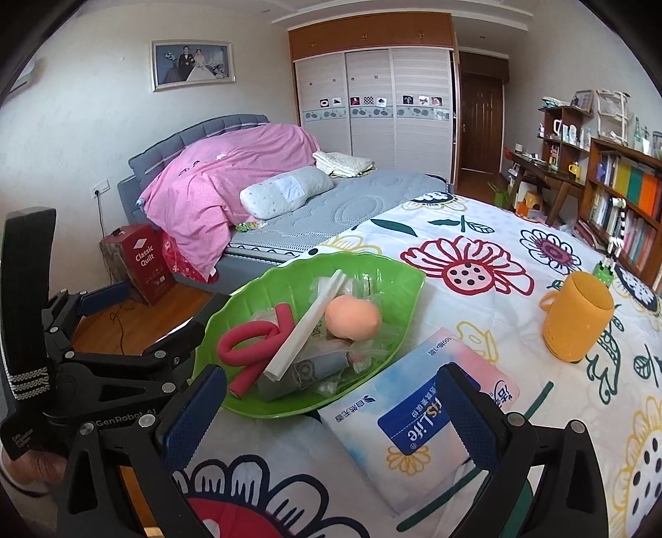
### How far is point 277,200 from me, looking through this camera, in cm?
That's 138.2 cm.

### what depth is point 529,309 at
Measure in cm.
About 25.1 cm.

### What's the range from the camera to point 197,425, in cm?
The depth is 7.5 cm.

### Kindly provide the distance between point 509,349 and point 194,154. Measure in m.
Looks like 1.928 m.

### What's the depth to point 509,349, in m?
About 0.215 m.

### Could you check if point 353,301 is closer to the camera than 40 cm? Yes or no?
yes

